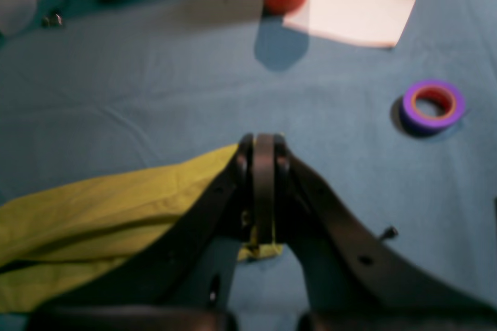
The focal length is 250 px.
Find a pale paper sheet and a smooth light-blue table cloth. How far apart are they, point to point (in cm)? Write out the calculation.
Pale paper sheet: pixel (352, 21), depth ≈ 29.2 cm
Smooth light-blue table cloth: pixel (159, 92), depth ≈ 29.9 cm
Offset in the image plane ≈ 24.1 cm
Depth offset = 29.9 − 29.2 = 0.7 cm
Straight-line distance = √(offset in the image plane² + depth offset²) = √(24.1² + 0.7²) = 24.1 cm
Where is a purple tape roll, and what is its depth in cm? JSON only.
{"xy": [431, 107], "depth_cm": 24.3}
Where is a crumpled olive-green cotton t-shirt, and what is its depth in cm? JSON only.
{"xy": [89, 216], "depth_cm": 23.8}
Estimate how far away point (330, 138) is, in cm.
25.1
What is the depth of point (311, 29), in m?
0.296
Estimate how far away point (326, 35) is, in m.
0.291
